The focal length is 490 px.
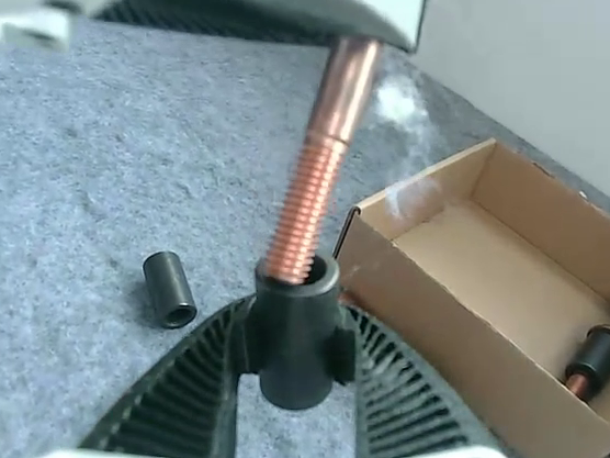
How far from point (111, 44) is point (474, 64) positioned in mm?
338

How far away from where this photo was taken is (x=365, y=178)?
360mm

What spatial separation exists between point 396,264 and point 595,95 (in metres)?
0.298

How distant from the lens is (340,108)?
98 mm

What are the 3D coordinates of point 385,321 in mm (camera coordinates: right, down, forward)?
(42, 48, 256)

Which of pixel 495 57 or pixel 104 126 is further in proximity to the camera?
pixel 495 57

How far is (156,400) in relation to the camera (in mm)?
88

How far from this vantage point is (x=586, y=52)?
0.405 meters

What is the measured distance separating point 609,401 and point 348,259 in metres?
0.139

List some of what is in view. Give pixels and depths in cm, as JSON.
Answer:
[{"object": "black sleeve", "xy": [294, 332], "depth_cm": 10.8}]

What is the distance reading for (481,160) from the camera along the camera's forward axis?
1.099 ft

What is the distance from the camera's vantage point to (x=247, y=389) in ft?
0.723

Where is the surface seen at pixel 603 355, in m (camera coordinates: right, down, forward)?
(0.158, 0.067, 0.257)

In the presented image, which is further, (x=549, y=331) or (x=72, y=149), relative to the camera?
(x=72, y=149)

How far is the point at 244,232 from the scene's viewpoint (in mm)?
291

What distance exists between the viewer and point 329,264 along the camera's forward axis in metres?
0.111

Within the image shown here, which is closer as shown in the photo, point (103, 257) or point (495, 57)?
point (103, 257)

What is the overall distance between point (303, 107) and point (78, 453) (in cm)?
37.0
